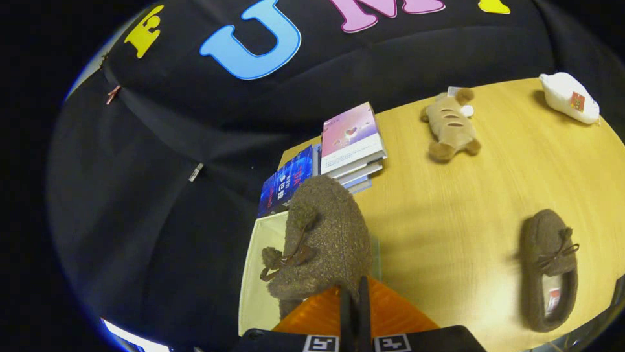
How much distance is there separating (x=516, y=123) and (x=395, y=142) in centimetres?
35.3

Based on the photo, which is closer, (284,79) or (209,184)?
(284,79)

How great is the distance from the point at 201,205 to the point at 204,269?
338 mm

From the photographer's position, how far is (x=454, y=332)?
4.6 centimetres

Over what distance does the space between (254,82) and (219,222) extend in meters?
0.715

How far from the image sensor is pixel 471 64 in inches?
18.62

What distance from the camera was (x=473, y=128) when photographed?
37.5cm

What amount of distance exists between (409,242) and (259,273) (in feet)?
0.997

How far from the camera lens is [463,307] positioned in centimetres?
21.7

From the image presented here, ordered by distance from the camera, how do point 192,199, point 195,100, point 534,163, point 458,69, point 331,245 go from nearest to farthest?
1. point 331,245
2. point 534,163
3. point 458,69
4. point 195,100
5. point 192,199

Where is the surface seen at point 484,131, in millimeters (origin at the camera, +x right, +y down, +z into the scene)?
(408, -139, 386)

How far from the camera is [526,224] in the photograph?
0.216 metres

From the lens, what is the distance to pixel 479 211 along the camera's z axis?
0.299 meters

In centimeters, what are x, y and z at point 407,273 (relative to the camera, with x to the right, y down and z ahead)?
(17.2, 21.1, 33.1)

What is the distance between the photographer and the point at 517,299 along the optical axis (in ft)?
0.498

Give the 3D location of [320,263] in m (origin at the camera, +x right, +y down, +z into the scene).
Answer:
(0.003, 0.067, 0.132)

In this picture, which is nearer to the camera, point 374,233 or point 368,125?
point 374,233

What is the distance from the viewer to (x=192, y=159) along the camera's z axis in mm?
970

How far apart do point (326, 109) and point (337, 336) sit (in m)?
0.806

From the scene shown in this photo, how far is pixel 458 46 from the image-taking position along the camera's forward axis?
437mm

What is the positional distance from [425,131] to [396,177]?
0.605 feet

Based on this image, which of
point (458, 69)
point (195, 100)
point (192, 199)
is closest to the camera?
point (458, 69)

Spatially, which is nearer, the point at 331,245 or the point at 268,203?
the point at 331,245
